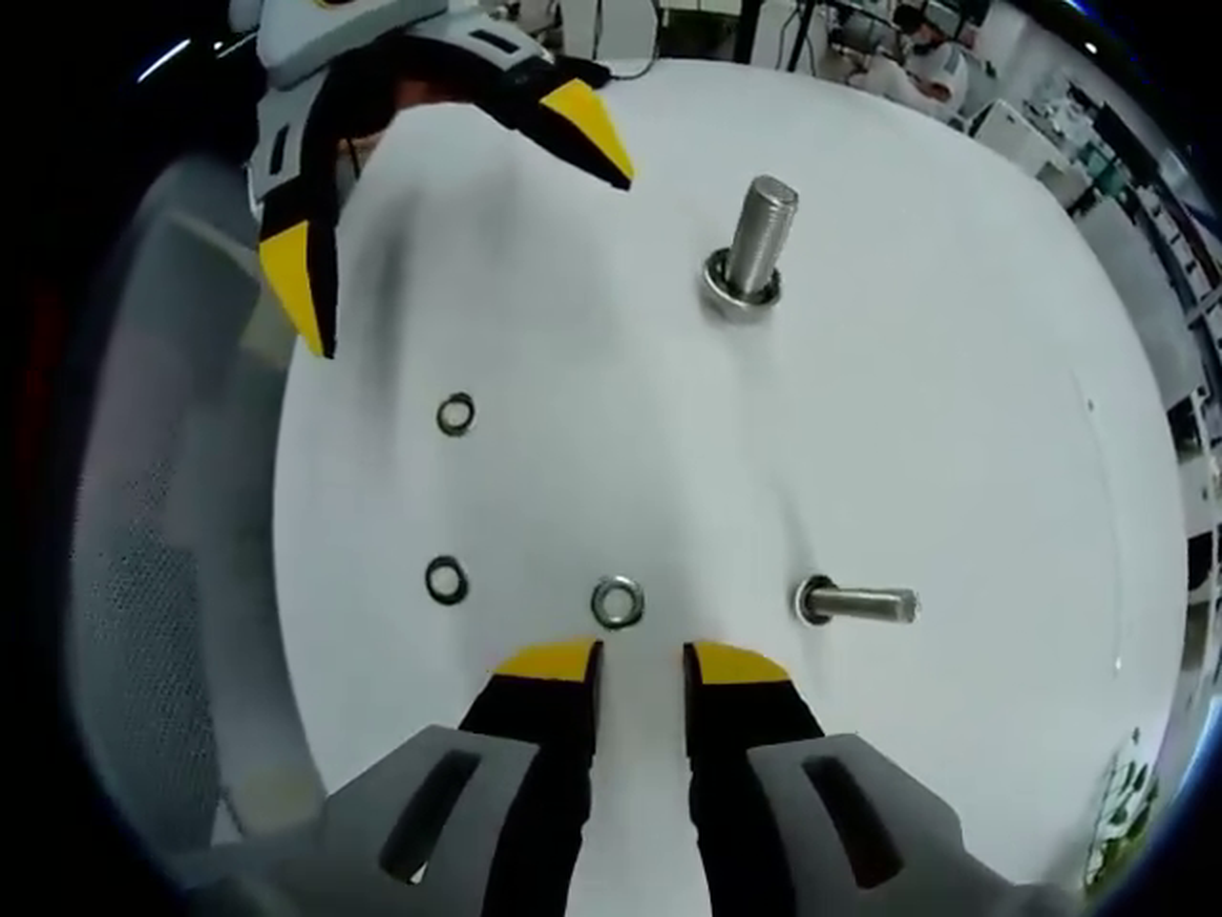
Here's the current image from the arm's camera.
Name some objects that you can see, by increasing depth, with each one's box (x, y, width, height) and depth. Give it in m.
1. silver metal bolt: [794, 575, 124, 50], 0.124 m
2. metal washer ring: [590, 575, 55, 55], 0.139 m
3. silver metal bolt: [703, 176, 95, 145], 0.149 m
4. silver metal nut: [703, 248, 78, 75], 0.156 m

